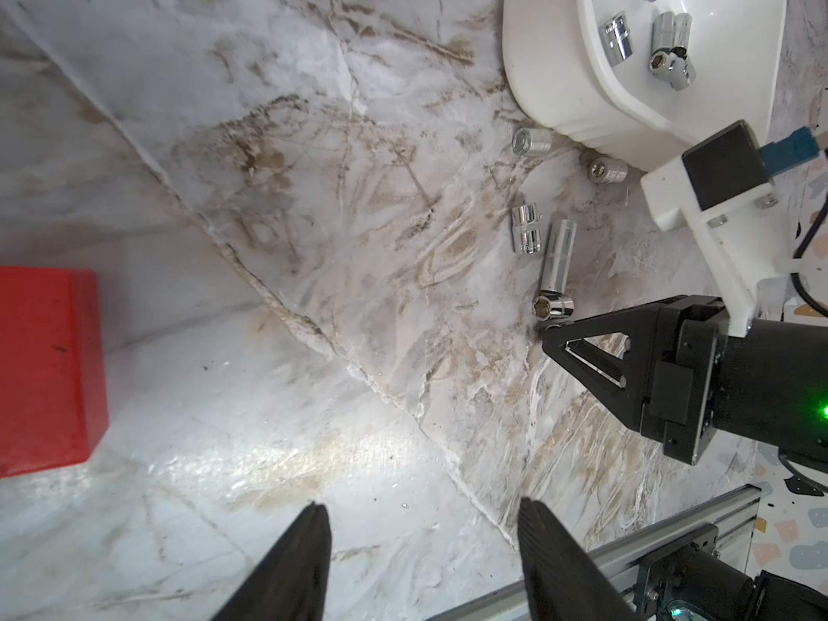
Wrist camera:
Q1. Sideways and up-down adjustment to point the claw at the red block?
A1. 4.6 inches left and 1.4 inches up.

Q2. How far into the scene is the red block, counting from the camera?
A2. Estimated at 3.9 inches.

